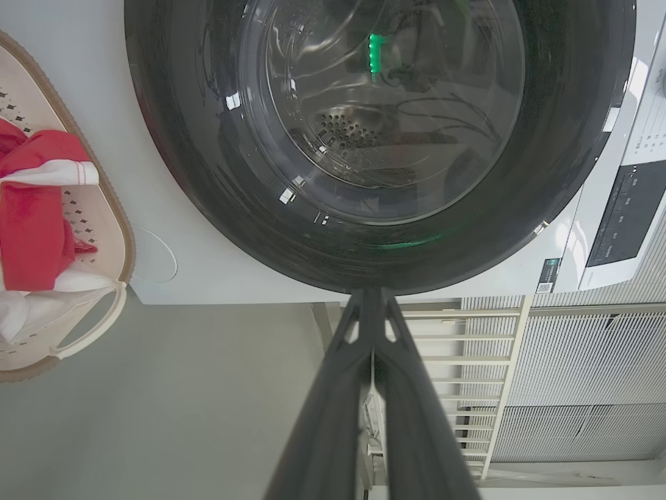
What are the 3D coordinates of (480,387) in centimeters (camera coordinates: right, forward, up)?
(91.6, 195.1, -85.5)

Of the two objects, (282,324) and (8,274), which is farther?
(282,324)

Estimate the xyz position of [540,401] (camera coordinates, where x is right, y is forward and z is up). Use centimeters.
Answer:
(144.5, 211.9, -105.9)

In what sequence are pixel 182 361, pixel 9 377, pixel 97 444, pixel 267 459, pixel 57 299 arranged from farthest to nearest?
1. pixel 267 459
2. pixel 182 361
3. pixel 97 444
4. pixel 57 299
5. pixel 9 377

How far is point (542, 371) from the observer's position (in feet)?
6.408

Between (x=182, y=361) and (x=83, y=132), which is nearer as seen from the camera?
(x=83, y=132)

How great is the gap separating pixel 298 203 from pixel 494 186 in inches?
9.27

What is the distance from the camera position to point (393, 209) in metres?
0.437

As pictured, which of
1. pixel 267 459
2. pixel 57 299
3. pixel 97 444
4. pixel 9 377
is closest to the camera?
pixel 9 377

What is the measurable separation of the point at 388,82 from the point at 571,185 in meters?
0.233

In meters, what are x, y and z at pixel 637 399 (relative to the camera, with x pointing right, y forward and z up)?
(2.084, 1.976, -1.026)

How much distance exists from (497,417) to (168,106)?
2.426m

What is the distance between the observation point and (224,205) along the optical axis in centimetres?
41.8

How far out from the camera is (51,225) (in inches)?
14.07

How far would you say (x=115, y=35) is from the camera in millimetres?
375

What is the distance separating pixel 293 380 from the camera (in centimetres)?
136.3

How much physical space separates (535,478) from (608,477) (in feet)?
1.920

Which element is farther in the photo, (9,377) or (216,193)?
(216,193)

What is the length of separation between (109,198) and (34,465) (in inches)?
14.20

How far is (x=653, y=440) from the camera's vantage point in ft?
7.234

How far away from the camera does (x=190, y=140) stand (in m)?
0.385

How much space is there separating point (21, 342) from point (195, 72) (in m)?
0.322

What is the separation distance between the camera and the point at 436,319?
176.4 cm
